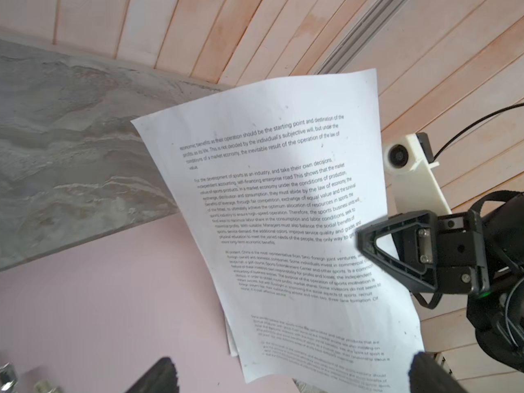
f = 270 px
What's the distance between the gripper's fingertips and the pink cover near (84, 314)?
26.0 centimeters.
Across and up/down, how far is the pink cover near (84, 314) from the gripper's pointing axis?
19.5 centimeters to the left / 10.9 centimeters down.
